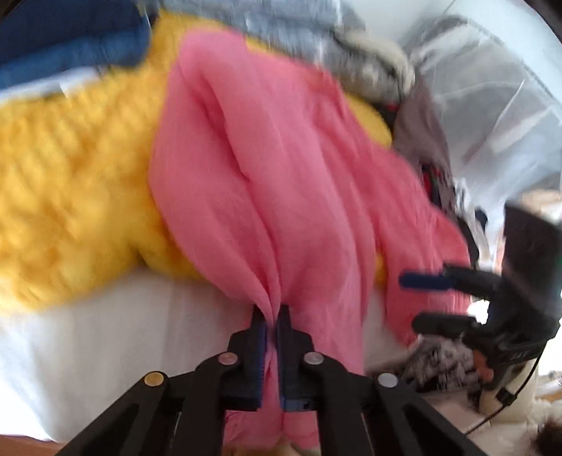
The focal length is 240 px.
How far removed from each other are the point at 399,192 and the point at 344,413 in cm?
31.7

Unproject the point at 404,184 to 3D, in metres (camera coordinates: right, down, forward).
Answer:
(0.191, -0.071, 0.332)

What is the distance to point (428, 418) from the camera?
0.041m

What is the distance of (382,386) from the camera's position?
0.058 meters

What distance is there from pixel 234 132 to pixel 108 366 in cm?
17.0

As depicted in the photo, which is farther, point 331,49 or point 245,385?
point 331,49

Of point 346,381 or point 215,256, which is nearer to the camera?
point 346,381

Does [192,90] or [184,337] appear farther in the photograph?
[192,90]

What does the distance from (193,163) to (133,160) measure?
5.5cm

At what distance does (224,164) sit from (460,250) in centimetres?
40.3

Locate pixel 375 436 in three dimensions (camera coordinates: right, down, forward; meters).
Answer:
(0.030, 0.062, 0.047)

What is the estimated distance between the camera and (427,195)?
55.7 cm

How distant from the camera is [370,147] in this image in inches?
13.96

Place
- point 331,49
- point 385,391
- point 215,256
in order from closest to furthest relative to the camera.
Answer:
point 385,391 → point 215,256 → point 331,49

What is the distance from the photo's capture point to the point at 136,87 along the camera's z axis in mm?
183

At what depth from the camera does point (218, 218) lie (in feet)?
0.422

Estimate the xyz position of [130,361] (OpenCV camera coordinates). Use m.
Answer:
(-0.086, 0.074, 0.099)

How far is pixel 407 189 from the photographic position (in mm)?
326

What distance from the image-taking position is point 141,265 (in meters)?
0.127

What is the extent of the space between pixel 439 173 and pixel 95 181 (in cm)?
74.0

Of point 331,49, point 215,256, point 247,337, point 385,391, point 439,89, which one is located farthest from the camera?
point 439,89

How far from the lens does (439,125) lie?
610mm

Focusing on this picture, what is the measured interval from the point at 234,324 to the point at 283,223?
2.87 inches
